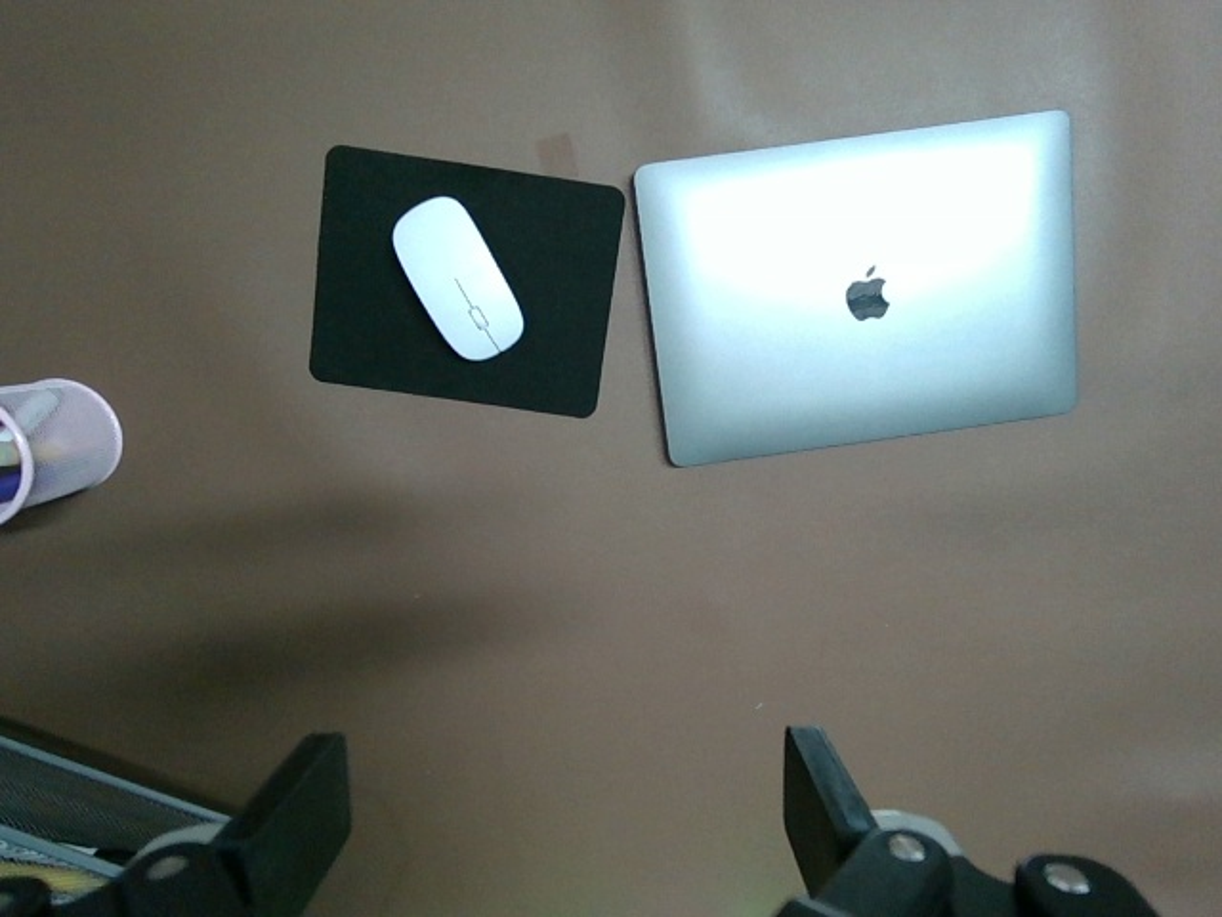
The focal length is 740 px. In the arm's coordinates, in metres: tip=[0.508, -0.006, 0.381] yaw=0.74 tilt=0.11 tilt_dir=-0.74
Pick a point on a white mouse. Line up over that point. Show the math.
White mouse: at (461, 302)
Where the gripper would land: (597, 449)
Gap right in the picture ≈ -0.088 m
Gap up in the picture ≈ 0.106 m
Picture right, in the arm's axes = (cos(yaw), sin(yaw)) = (cos(0.74), sin(0.74)) = (0.738, 0.674)
Picture up, in the arm's axes = (-sin(yaw), cos(yaw)) = (-0.674, 0.738)
Move = gap right × picture right + gap up × picture up = -0.088 × (0.738, 0.674) + 0.106 × (-0.674, 0.738) = (-0.136, 0.019) m
New position = tip + move = (0.508, -0.006) + (-0.136, 0.019) = (0.372, 0.013) m
Length of the move = √((-0.136)² + 0.019²) = 0.137 m
Lined up before the move (within 0.02 m)? 0.137 ≥ 0.02, so no
